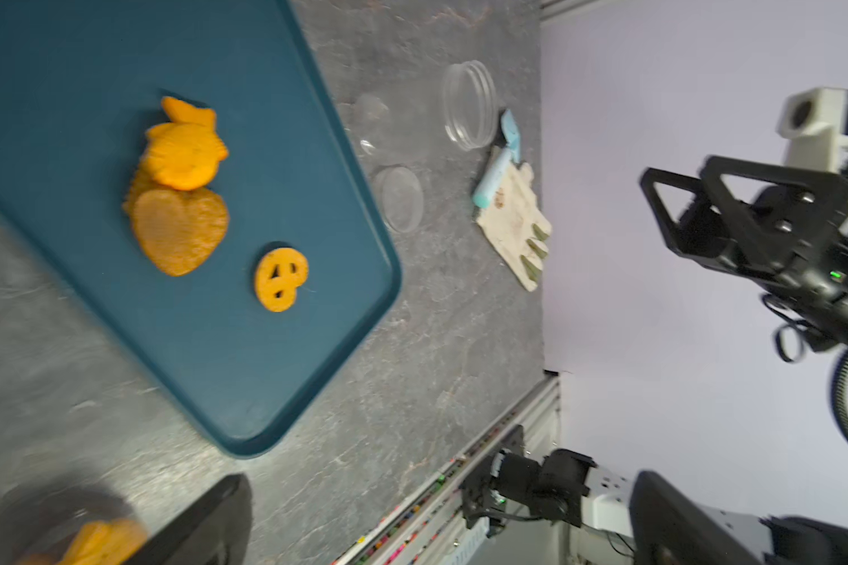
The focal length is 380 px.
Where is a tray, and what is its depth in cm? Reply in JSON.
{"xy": [41, 45], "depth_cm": 18.8}
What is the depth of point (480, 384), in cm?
56.6
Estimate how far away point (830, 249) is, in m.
0.259
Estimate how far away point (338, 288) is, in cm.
34.2
